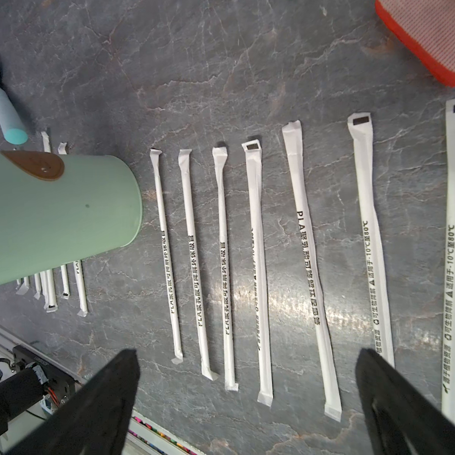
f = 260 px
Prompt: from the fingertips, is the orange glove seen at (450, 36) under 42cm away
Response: yes

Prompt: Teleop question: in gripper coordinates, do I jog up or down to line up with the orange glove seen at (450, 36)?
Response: up

